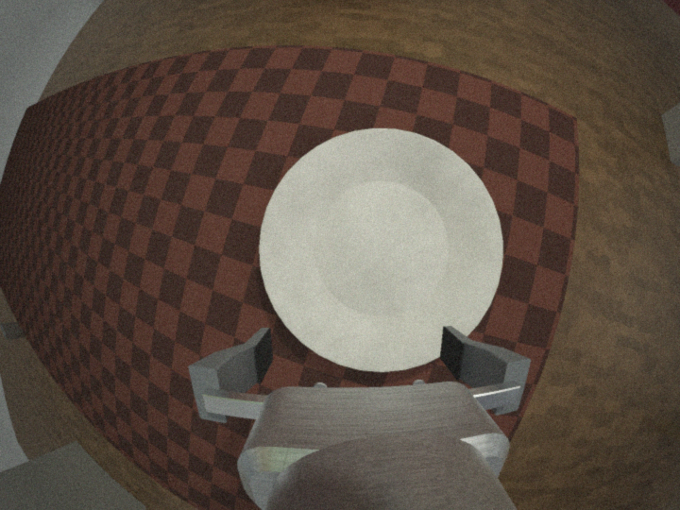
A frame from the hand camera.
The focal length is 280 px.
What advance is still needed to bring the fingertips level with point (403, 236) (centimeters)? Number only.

8.5

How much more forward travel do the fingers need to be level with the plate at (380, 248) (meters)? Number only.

0.086

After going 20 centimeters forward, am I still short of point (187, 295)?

No.

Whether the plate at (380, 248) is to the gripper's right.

Yes.

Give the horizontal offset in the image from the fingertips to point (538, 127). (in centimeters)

20.3 to the right

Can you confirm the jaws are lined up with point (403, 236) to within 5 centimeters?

No.

